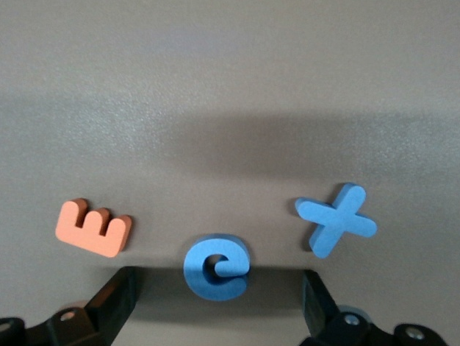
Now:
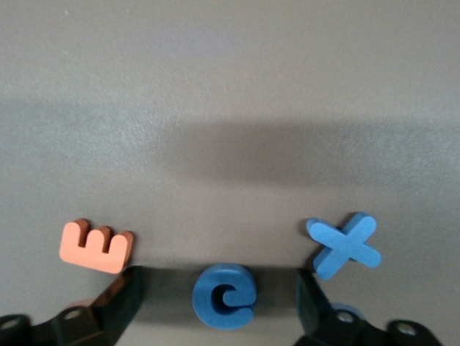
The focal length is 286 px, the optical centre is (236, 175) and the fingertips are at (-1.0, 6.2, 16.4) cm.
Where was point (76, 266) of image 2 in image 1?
[72, 247]
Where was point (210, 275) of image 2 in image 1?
[202, 244]
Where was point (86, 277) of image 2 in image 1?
[82, 263]
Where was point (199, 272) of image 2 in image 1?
[191, 245]
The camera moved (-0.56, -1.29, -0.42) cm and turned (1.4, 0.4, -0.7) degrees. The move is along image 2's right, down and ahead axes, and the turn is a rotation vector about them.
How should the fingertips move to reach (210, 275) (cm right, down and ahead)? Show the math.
Same point in image 1: (202, 244)
Lens distortion: small
Corrected for the turn = (202, 244) rotated by (-1.4, -0.4, 0.7) degrees = (199, 251)
Shift in y = 251 - 275 = -24 px
Pixels from centre = 251 - 175 = 76 px
Depth = (focal length × move down - pixels from centre × move ahead) / shift = (286 × (-1.29) - 76 × (-0.42)) / (-24) = (-368.94 - (-31.92)) / (-24) = -337.02 / (-24) = 14.0 cm
Right of the camera = (x - centre x) × depth / focal length = (210 - 236) × 14.0 / 286 = -1.3 cm
Down from the camera = (y - centre y) × depth / focal length = (275 - 175) × 14.0 / 286 = 4.9 cm
Offset = (right, down, depth) - fingertips = (-1.3, 4.9, 14.0) - (-1.0, 6.2, 16.4) = (-0.3, -1.3, -2.4) cm
Would closing now pinch that exact spot? maybe
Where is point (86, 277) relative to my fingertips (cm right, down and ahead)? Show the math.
Same point in image 1: (82, 263)
Lens distortion: small
Corrected for the turn = (82, 263) rotated by (-1.4, -0.4, 0.7) degrees = (77, 269)
Shift in x = 77 - 86 = -9 px, too small to triangulate
Depth ≈ 14.5 cm
Right of the camera ≈ -7.7 cm
Down from the camera ≈ 5.3 cm
Offset = (right, down, depth) - fingertips = (-7.7, 5.3, 14.5) - (-1.0, 6.2, 16.4) = (-6.7, -0.9, -1.9) cm
Would closing now pinch that exact spot? no
